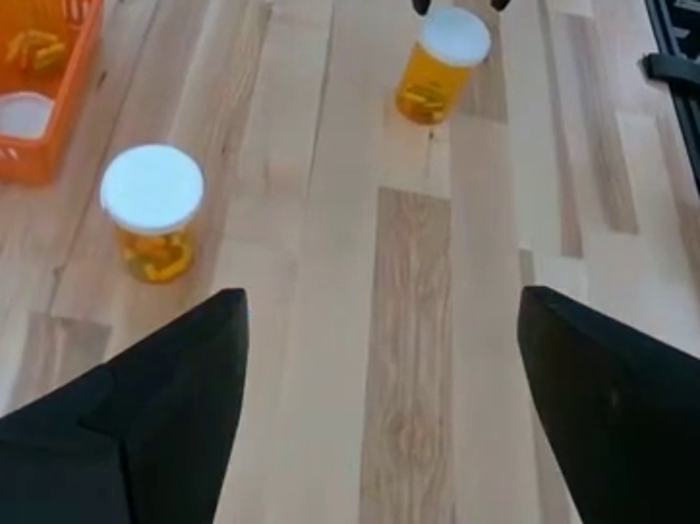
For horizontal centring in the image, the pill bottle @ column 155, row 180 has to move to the right.
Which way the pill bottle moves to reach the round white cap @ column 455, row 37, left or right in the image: right.
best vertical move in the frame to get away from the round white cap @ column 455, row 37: down
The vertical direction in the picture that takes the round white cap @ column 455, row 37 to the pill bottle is down.
